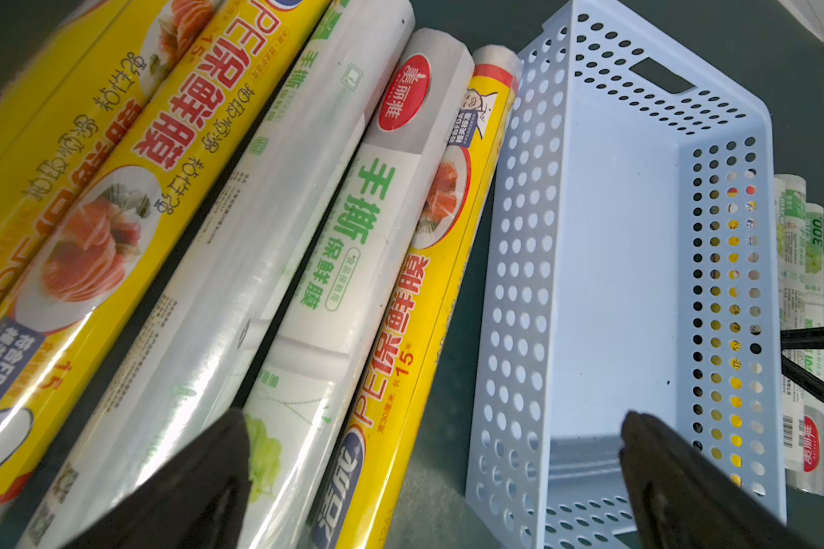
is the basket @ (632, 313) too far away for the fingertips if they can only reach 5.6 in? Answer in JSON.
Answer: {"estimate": true}
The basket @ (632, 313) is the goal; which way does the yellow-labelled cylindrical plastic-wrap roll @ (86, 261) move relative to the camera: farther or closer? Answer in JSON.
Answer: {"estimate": "farther"}
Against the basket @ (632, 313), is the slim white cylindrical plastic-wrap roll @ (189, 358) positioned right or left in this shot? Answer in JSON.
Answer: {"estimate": "left"}
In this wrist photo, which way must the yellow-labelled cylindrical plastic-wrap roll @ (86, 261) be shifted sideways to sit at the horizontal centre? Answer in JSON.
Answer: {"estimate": "right"}
